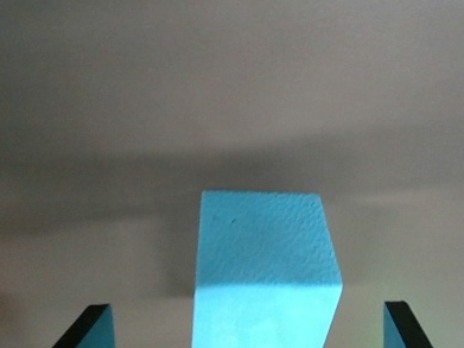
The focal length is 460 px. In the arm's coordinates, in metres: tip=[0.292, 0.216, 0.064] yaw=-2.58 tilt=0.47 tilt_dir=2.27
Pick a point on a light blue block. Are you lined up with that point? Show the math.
Light blue block: pixel (264, 283)
Going straight down, the gripper lands at: (248, 269)
Gap right in the image ≈ 0.006 m
Gap up in the image ≈ -0.002 m
Image right, in the arm's axes = (cos(yaw), sin(yaw)) = (cos(-2.58), sin(-2.58)) = (-0.846, -0.533)
Image up, in the arm's axes = (-sin(yaw), cos(yaw)) = (0.533, -0.846)
Move = gap right · image right + gap up · image up = 0.006 · (-0.846, -0.533) + (-0.002) · (0.533, -0.846) = (-0.006, -0.002) m
New position = tip + move = (0.292, 0.216) + (-0.006, -0.002) = (0.286, 0.214) m
Length of the move = √((-0.006)² + (-0.002)²) = 0.006 m
Lined up (within 0.02 m)? 0.006 < 0.02, so yes
